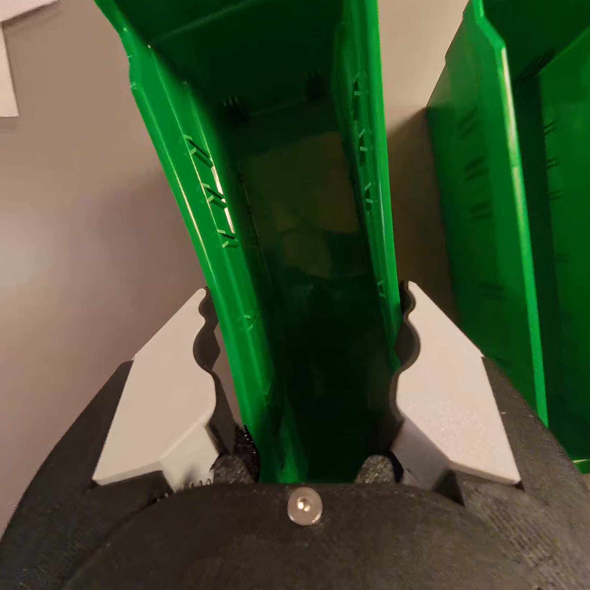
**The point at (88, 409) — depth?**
About 72mm

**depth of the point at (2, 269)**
About 267mm

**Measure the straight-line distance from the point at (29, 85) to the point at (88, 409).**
About 301mm

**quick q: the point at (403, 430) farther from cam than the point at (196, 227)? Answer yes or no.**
No

